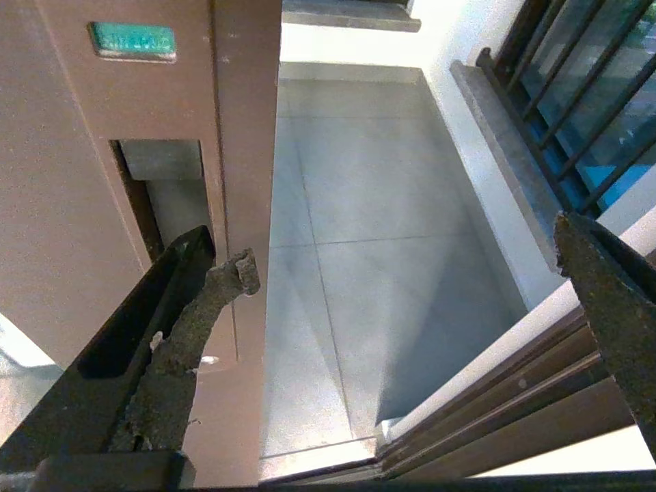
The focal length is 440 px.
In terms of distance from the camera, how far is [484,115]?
132.8 cm

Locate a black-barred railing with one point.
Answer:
(575, 102)

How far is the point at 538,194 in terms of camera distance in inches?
46.81

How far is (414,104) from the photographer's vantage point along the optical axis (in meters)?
1.710

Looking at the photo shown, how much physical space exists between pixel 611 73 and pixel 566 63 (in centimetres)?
16.8

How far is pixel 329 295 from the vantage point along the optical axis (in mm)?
1291

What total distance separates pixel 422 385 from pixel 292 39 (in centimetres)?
122.0

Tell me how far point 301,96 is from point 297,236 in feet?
1.942

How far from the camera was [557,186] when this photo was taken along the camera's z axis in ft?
3.849

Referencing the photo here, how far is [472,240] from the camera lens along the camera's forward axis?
145.3 cm

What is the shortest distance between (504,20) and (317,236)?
86.7cm

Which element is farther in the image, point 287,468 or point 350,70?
point 350,70

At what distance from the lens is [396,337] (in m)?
1.263

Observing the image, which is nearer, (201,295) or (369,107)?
(201,295)

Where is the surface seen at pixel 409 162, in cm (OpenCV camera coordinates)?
(29.6, -30.0, 157.3)

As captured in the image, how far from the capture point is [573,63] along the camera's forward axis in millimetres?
1102

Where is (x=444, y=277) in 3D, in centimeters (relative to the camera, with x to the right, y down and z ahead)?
(37.1, 9.9, 137.8)

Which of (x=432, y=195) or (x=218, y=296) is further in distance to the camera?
(x=432, y=195)
